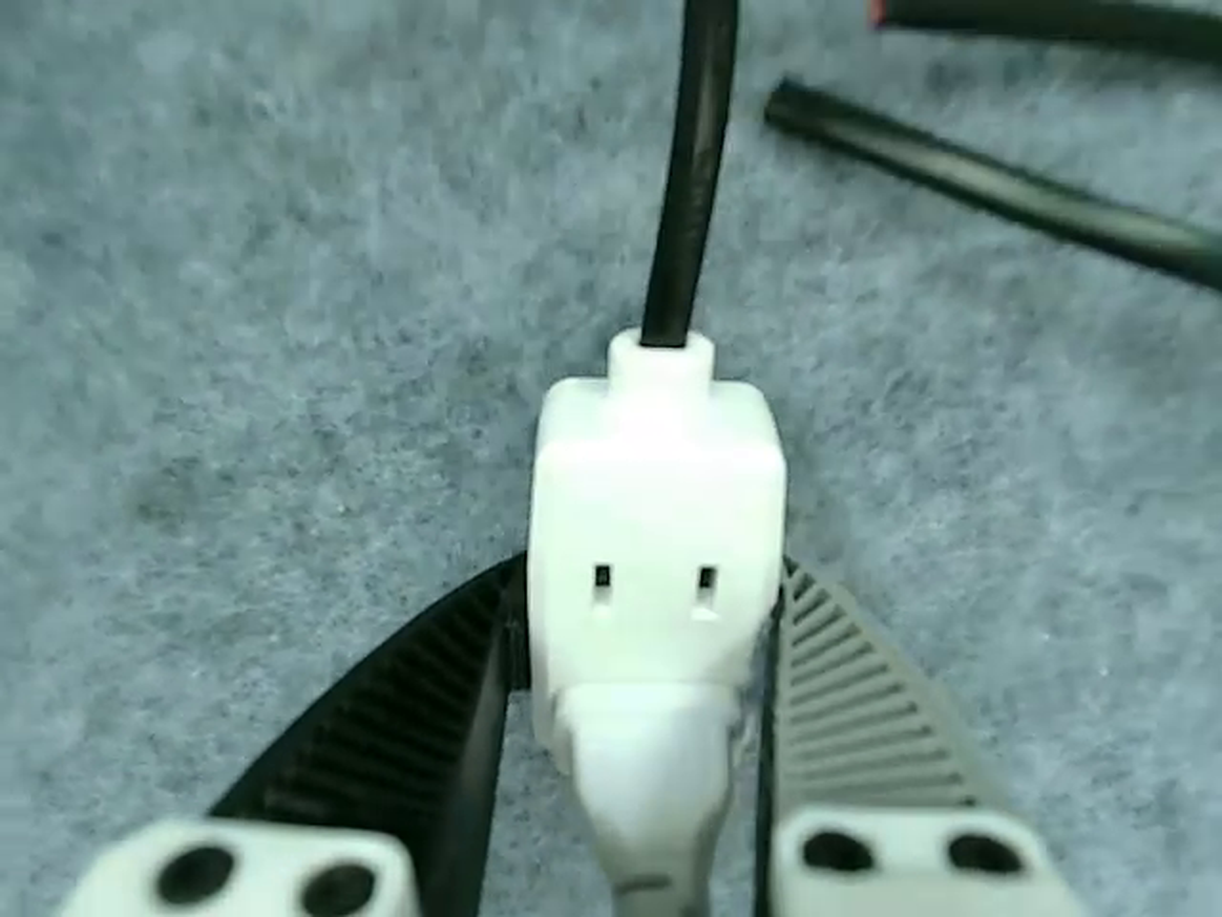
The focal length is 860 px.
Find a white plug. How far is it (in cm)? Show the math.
Location: (659, 459)
Endpoints: (530, 616), (760, 629)
Size in the image = sqrt((760 - 530)^2 + (629 - 616)^2) = 230 px
True size: about 2.9 cm
Distance from the camera = focal length * true size / size in the image = 860 * 2.9 / 230 = 10.8 cm
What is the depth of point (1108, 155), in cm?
10.4
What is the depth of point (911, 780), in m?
0.085
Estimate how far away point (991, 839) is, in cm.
7.6
